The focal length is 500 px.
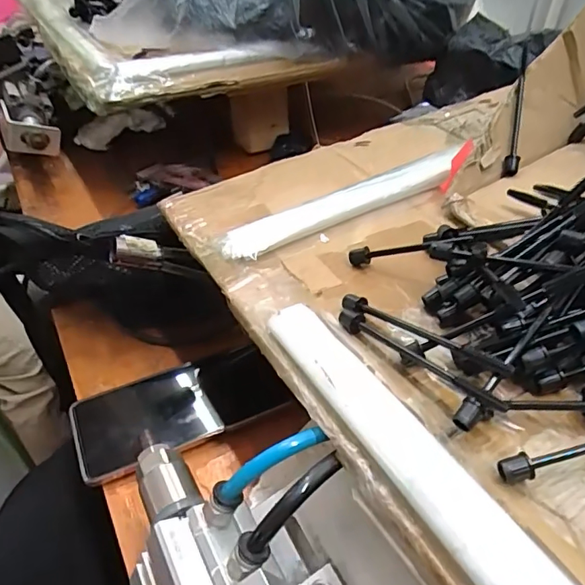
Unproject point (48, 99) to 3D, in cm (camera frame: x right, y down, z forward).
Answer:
(-33.5, -26.4, 71.2)

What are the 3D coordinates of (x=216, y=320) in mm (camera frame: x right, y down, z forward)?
(-72, 27, 483)

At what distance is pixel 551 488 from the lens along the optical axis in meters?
0.197

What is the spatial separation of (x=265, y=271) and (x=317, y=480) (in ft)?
0.477

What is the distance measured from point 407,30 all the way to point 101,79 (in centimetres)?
36.3

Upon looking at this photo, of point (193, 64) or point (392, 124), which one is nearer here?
point (392, 124)

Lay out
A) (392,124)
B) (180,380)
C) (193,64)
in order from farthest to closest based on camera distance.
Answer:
(193,64) > (392,124) > (180,380)

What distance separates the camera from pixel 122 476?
35.1 centimetres

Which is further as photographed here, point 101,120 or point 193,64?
point 101,120

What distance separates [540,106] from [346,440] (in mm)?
313

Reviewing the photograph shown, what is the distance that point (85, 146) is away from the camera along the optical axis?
758 millimetres

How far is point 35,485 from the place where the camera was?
0.453m

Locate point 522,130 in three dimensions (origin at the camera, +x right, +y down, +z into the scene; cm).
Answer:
(17.2, -12.1, 37.8)

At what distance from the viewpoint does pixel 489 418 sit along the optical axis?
0.223 m

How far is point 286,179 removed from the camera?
1.380 feet

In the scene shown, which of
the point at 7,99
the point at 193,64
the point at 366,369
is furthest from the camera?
the point at 7,99

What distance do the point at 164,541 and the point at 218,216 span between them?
0.237 m

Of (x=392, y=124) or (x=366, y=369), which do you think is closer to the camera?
(x=366, y=369)

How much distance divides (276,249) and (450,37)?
18.26 inches

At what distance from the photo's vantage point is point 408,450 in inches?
7.98

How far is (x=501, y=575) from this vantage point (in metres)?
0.163

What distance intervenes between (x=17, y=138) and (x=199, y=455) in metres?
0.496

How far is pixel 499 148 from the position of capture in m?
0.368
